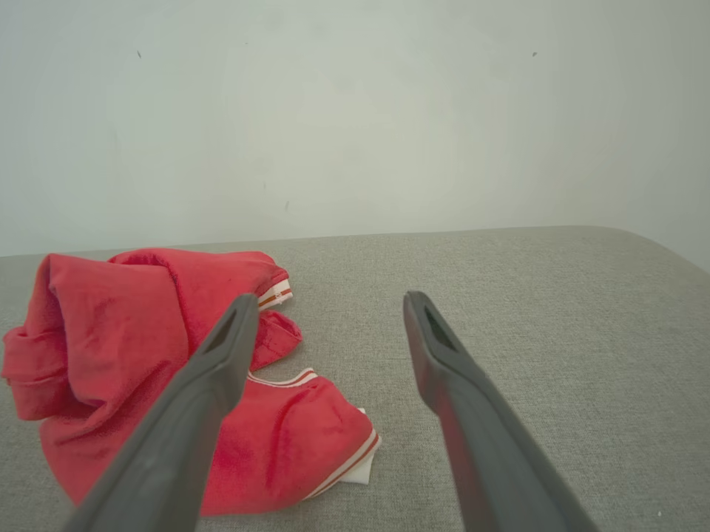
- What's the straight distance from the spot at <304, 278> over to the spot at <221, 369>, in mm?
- 281 mm
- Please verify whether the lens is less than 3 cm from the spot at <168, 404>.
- No
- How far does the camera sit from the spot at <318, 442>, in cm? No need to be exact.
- 17 cm
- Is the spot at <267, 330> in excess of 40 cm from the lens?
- No
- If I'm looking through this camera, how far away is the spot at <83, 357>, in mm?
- 154 mm
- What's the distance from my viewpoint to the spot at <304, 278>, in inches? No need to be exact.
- 14 in
